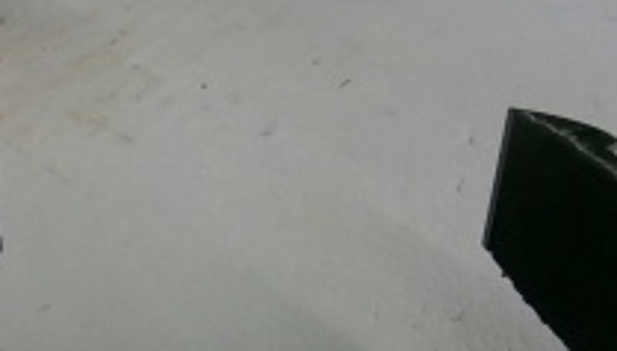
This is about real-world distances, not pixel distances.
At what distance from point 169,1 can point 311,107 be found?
8.8 centimetres

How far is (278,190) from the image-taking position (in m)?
0.172

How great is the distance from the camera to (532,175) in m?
0.102

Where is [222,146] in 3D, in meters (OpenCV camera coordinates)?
(-0.025, -0.009, 0.184)

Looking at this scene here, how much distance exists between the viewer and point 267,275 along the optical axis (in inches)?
5.97

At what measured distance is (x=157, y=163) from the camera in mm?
179

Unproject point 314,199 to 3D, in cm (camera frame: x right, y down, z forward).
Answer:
(0.1, 0.6, 17.0)

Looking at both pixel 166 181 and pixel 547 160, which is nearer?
pixel 547 160

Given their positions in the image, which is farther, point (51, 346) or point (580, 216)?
point (51, 346)

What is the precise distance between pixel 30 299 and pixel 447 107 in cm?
12.7

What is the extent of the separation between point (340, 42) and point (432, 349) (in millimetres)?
117

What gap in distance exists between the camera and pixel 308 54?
0.712ft

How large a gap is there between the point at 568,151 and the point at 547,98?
0.364 ft

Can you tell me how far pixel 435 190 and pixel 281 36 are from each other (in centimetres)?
8.5

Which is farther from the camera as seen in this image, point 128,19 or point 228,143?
point 128,19

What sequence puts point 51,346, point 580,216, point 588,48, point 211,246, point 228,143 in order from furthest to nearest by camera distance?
1. point 588,48
2. point 228,143
3. point 211,246
4. point 51,346
5. point 580,216

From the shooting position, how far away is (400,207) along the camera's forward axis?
16.7 cm

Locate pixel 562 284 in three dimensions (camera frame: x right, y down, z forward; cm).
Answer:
(3.4, 1.5, 9.6)

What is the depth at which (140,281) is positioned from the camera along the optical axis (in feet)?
0.490

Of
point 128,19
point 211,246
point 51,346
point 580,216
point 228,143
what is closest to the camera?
point 580,216

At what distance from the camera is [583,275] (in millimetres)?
92

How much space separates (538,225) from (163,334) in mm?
80

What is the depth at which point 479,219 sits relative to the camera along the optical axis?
165mm
